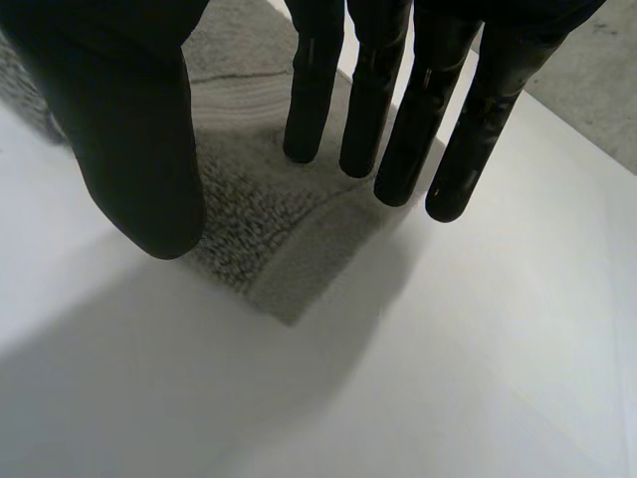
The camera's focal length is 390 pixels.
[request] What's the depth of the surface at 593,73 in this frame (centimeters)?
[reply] About 53cm
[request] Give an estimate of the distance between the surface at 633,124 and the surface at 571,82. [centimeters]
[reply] About 10cm
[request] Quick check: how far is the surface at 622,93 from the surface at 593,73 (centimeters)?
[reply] About 5cm
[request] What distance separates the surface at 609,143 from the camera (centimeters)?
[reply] About 56cm
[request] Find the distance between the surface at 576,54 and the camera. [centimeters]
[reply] About 53cm
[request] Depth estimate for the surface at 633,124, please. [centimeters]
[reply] About 53cm
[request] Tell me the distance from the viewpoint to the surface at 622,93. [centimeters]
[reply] About 52cm
